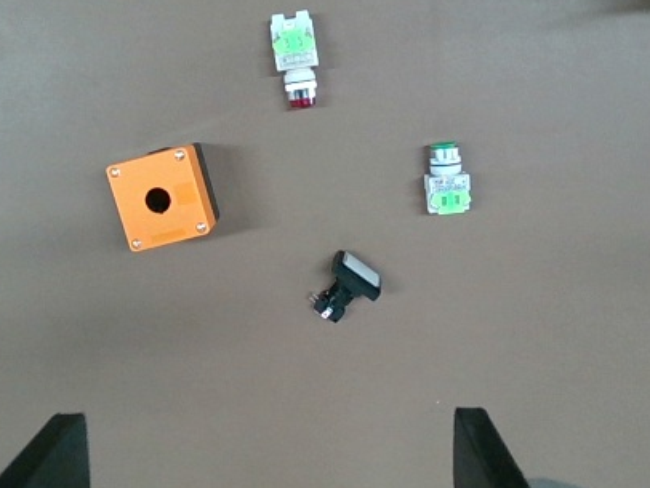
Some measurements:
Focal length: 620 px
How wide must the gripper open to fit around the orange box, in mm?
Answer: 81 mm
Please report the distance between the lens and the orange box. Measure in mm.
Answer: 534 mm
